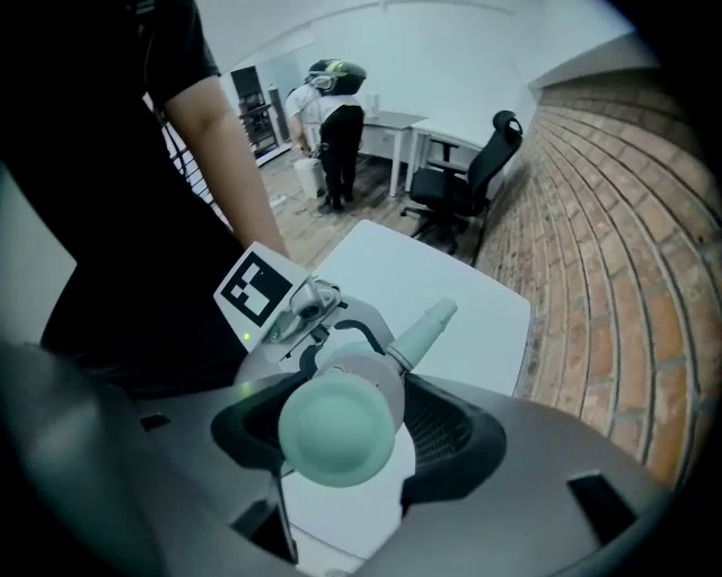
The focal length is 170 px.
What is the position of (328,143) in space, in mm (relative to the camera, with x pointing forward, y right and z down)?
(1033, -215, -1125)

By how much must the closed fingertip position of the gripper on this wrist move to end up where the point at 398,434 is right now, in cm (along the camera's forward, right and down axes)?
(17.7, 9.1, 23.5)

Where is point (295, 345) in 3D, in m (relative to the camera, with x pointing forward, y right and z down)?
(0.171, -0.066, 0.056)

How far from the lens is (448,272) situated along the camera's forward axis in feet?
1.433

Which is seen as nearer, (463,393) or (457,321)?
(463,393)

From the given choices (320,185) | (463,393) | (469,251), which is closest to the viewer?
(463,393)

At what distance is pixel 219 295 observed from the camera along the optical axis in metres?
0.137

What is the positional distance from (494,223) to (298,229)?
173.0 centimetres

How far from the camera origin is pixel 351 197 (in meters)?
1.646

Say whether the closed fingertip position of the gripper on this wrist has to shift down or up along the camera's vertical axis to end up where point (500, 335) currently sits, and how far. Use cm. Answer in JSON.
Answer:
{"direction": "down", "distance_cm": 5.3}

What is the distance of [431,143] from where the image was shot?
1.428 m

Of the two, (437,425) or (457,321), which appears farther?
(457,321)

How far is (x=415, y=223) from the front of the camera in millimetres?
1466

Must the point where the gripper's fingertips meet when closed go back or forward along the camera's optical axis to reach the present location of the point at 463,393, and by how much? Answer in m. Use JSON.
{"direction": "back", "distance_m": 0.052}

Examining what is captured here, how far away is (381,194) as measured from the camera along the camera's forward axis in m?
1.689

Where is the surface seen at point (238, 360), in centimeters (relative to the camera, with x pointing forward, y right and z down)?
(34.6, -28.5, 16.1)

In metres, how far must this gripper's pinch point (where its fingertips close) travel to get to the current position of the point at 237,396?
0.069

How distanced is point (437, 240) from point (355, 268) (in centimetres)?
118.2

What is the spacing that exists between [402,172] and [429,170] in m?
0.835

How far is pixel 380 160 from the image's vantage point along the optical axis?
6.526 ft

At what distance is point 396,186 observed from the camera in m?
1.590

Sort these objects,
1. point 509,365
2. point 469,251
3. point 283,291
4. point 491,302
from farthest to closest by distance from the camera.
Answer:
point 469,251, point 491,302, point 509,365, point 283,291

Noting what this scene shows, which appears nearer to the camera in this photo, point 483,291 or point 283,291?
point 283,291

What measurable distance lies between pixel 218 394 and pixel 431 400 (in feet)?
0.281

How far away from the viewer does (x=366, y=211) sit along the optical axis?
1.583 metres

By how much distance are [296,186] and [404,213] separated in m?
1.437

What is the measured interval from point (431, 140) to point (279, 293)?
5.320 ft
